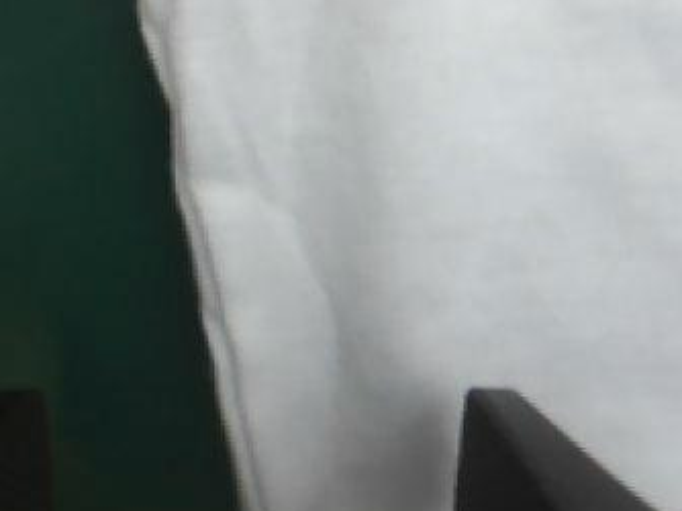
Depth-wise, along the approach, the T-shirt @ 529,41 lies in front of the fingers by 27 mm.
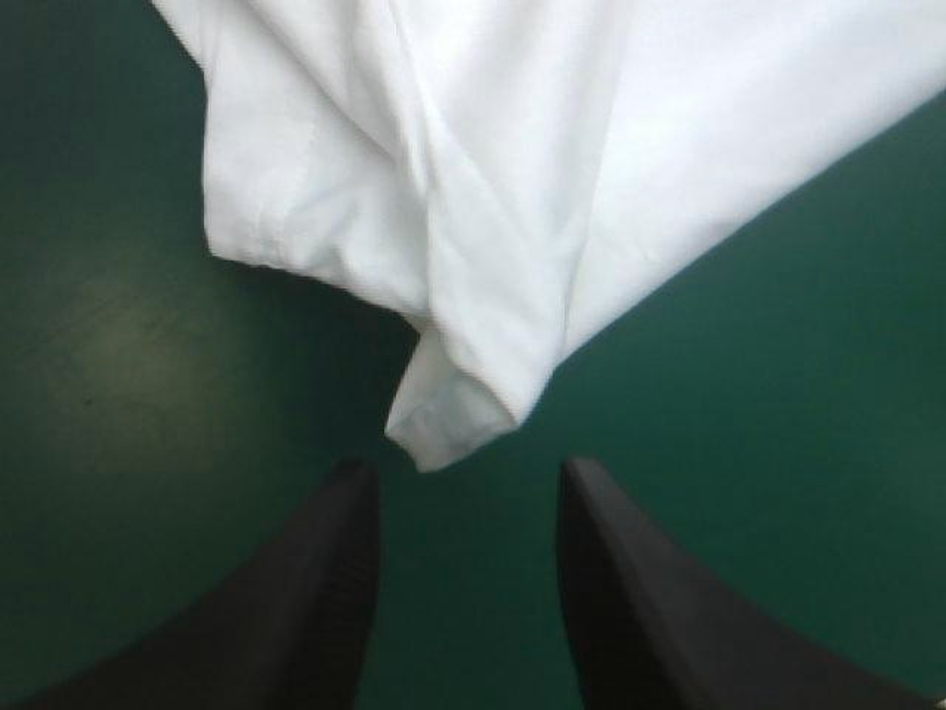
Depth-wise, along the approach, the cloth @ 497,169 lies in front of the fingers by 38 mm.
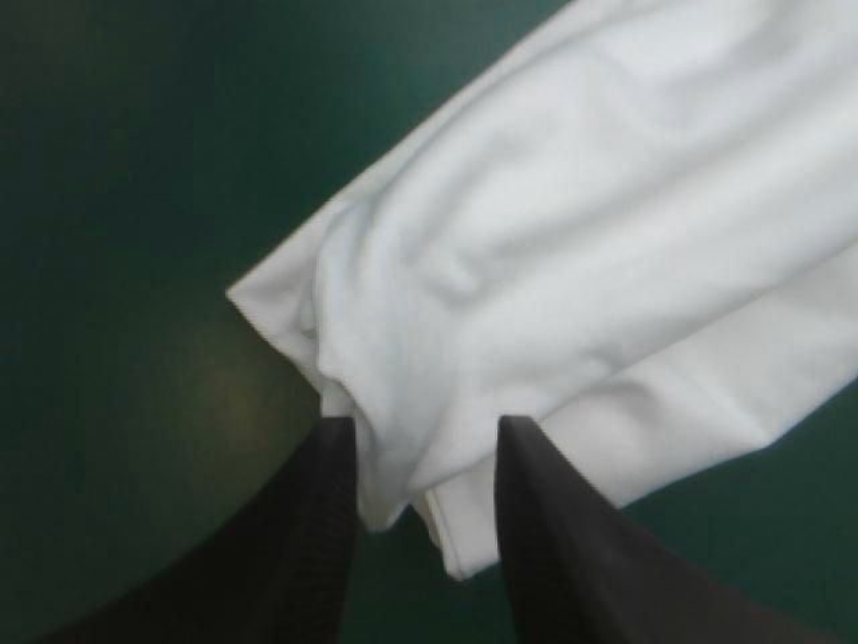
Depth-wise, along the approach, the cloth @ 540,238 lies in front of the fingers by 73 mm.
